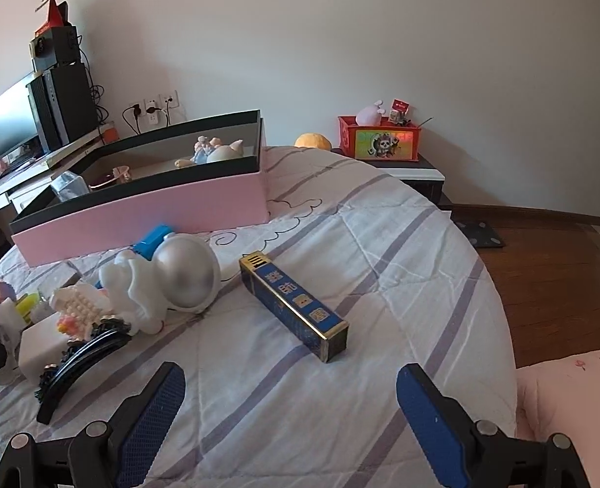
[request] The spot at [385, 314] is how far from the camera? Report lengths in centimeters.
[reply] about 15.7 centimeters
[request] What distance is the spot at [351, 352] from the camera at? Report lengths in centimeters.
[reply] about 14.0 centimeters
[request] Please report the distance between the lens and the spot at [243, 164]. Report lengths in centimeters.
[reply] about 22.3 centimeters
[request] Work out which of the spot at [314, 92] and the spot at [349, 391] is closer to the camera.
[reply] the spot at [349, 391]
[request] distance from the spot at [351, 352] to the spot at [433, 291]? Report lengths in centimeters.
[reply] about 6.8 centimeters
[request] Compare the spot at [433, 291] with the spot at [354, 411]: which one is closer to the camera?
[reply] the spot at [354, 411]
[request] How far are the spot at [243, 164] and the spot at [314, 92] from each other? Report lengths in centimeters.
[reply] about 122.4 centimeters
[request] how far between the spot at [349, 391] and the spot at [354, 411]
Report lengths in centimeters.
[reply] about 1.0 centimeters
